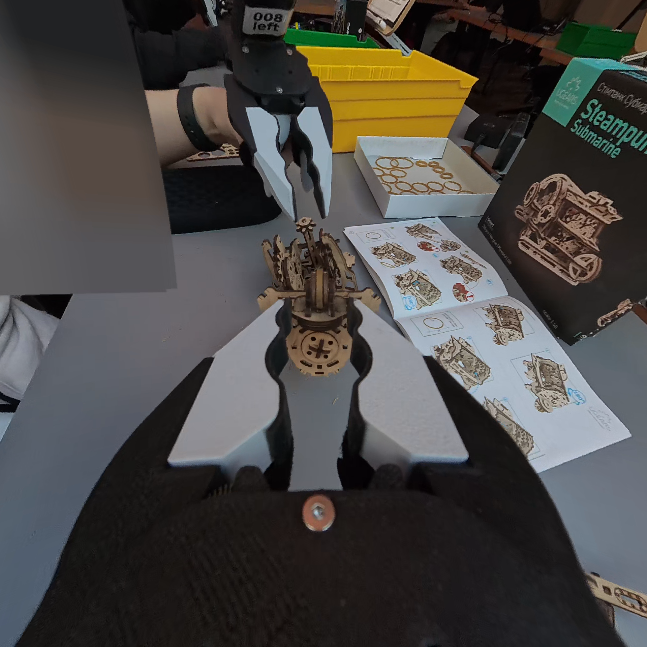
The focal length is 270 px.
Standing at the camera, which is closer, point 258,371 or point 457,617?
point 457,617

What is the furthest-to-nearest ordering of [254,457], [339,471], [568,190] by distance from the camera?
[568,190] → [339,471] → [254,457]

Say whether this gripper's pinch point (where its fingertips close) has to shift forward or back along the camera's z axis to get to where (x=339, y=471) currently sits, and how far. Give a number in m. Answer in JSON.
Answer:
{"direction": "forward", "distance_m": 0.035}

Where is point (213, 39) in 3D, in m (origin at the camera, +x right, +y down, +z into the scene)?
(-0.294, -0.759, 0.725)

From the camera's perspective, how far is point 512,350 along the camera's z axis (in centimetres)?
25.1

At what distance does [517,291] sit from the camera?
30.8cm

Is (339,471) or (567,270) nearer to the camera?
(339,471)

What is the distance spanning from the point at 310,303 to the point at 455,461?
0.10 m

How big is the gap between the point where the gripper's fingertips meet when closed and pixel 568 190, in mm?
271

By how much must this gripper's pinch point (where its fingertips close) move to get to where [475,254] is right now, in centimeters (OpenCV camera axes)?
(18.5, -7.0, 17.4)

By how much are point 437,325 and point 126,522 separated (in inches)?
10.16

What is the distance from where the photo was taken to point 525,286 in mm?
306

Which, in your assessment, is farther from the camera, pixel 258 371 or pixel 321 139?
pixel 321 139

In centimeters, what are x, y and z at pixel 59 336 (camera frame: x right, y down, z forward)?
(-22.6, 1.1, 23.3)

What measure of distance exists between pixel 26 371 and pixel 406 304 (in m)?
0.35

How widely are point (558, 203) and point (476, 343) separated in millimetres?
159

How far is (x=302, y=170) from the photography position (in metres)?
0.29

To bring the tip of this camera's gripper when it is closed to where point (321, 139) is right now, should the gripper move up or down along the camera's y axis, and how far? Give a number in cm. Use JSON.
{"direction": "up", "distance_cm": 16.0}

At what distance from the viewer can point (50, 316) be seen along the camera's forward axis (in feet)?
0.96

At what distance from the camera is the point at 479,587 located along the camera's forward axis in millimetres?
42

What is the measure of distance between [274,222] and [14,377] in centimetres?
29.2

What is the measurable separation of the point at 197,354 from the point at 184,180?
0.846 feet

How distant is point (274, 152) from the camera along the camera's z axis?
24.1 cm

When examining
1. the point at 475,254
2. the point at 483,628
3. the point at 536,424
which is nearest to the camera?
the point at 483,628

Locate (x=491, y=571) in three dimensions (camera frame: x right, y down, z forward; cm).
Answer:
(2.7, 3.9, 4.3)

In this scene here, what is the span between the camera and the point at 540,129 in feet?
0.90

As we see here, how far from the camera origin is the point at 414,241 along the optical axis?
0.34m
